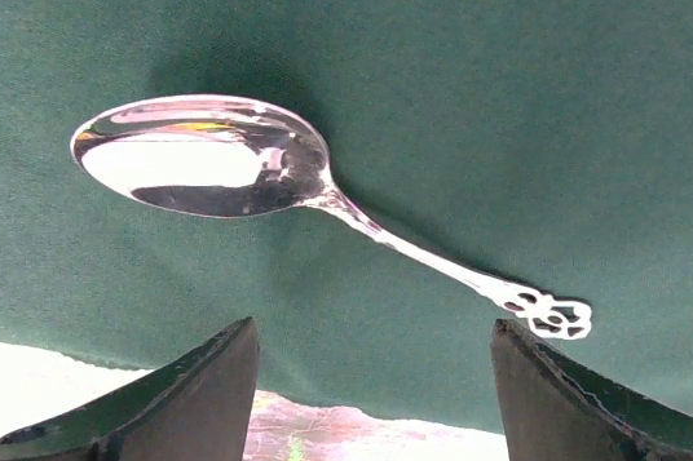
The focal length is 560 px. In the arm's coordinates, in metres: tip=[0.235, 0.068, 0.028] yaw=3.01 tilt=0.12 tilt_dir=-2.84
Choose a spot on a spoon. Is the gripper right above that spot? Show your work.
Spoon: pixel (210, 155)
Going straight down, the gripper lands at: (367, 276)
Error right in the picture ~ -0.032 m
Error up in the picture ~ 0.056 m
Picture right, in the arm's axes = (cos(yaw), sin(yaw)) = (cos(3.01), sin(3.01)) = (-0.991, 0.131)
Picture up, in the arm's axes = (-sin(yaw), cos(yaw)) = (-0.131, -0.991)
Move = error right * picture right + error up * picture up = -0.032 * (-0.991, 0.131) + 0.056 * (-0.131, -0.991) = (0.024, -0.060) m
Goal = tip + move = (0.235, 0.068) + (0.024, -0.060) = (0.259, 0.008) m
Length of the move = sqrt(0.024**2 + (-0.060)**2) = 0.065 m
Lined up (within 0.02 m)? 0.065 >= 0.02, so no
